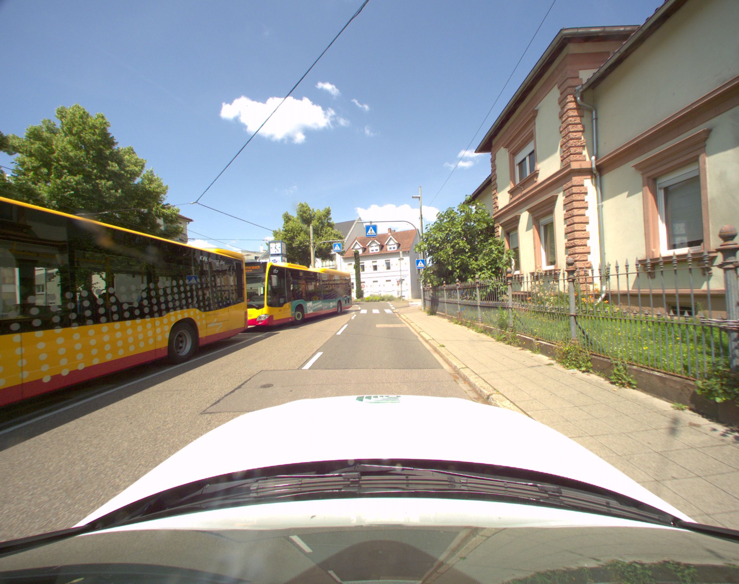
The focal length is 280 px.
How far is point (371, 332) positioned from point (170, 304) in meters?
6.23

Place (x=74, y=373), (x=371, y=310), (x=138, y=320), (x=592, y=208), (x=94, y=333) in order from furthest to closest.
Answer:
1. (x=371, y=310)
2. (x=592, y=208)
3. (x=138, y=320)
4. (x=94, y=333)
5. (x=74, y=373)

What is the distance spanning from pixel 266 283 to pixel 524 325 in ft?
30.6

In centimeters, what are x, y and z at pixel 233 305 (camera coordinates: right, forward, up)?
(-453, 885, -48)

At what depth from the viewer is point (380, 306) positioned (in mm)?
26941

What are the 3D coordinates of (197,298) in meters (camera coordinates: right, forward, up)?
(-5.10, 7.97, -0.23)

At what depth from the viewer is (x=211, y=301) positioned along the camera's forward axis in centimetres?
797

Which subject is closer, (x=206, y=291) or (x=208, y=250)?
(x=208, y=250)

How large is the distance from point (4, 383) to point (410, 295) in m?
46.2

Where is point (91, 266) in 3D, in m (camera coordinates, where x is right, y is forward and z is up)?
(-6.92, 6.77, 0.57)

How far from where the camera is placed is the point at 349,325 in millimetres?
12395

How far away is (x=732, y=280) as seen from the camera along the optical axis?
2.43m

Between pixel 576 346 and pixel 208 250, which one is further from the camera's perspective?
pixel 208 250

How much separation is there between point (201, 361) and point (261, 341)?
8.72 ft

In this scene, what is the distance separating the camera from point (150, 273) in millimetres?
8524

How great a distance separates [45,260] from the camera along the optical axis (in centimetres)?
574

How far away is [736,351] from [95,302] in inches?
415

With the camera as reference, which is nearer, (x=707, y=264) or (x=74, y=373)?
(x=707, y=264)

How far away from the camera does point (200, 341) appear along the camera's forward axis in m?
7.12

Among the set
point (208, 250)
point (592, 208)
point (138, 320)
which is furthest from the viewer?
point (592, 208)

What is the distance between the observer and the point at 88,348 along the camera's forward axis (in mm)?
4296

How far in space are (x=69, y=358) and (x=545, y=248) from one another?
1318 centimetres

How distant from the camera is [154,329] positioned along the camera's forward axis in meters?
5.64
